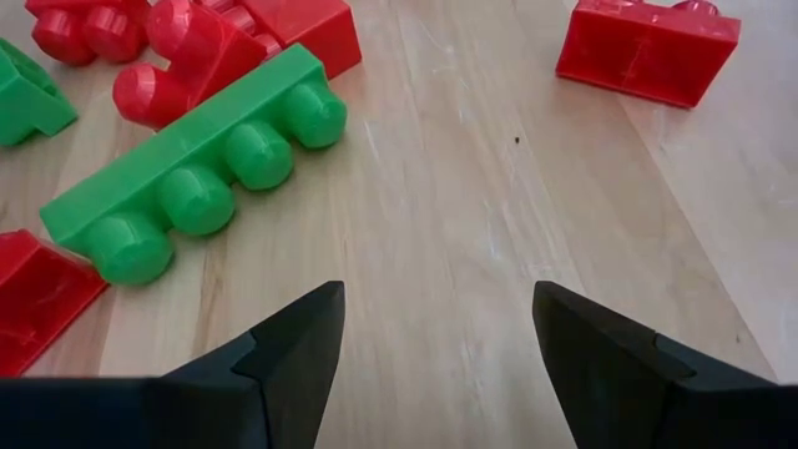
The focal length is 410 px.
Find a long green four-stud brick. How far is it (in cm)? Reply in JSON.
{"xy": [193, 181], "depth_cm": 16.5}
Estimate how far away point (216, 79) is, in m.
0.183
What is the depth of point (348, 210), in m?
0.180
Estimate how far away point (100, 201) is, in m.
0.159
